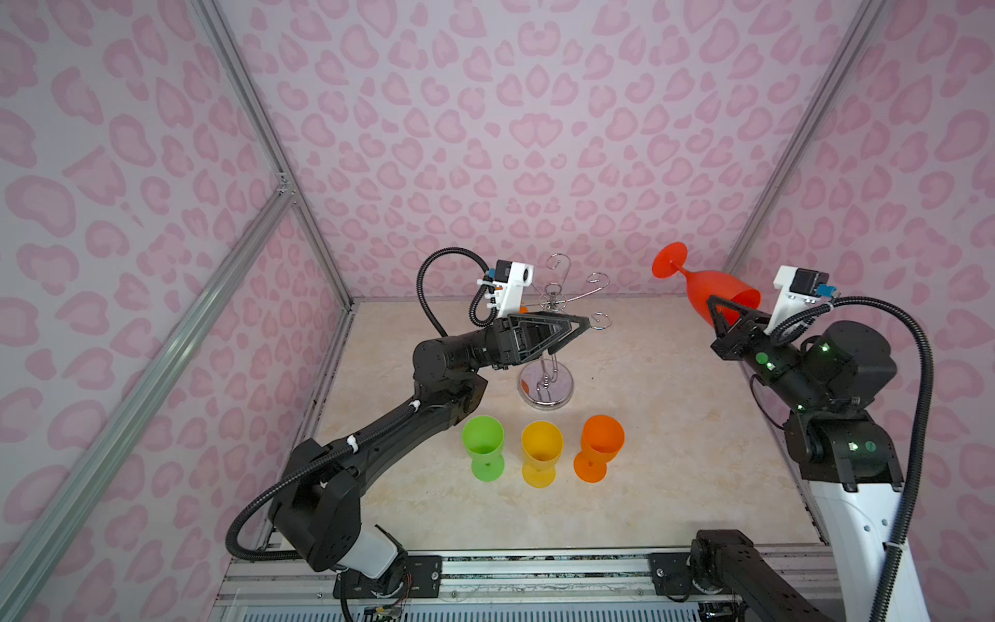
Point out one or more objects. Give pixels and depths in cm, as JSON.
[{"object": "yellow wine glass", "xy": [542, 442], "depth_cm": 81.3}]
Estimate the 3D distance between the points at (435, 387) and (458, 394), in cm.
6.0
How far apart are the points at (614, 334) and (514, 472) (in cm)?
50.3
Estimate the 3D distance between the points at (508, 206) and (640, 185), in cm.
34.1
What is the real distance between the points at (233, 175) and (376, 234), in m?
0.35
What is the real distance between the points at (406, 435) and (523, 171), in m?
0.71
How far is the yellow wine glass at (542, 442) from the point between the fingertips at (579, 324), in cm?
38.7
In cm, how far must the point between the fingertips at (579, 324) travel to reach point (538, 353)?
7.1
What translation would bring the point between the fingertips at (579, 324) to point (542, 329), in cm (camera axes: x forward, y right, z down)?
6.8, -4.2, 0.6
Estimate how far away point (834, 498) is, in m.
0.41
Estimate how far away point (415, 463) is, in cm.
89.7
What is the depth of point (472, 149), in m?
0.92
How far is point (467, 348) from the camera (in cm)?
54.4
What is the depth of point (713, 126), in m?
0.88
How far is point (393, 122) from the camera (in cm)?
86.9
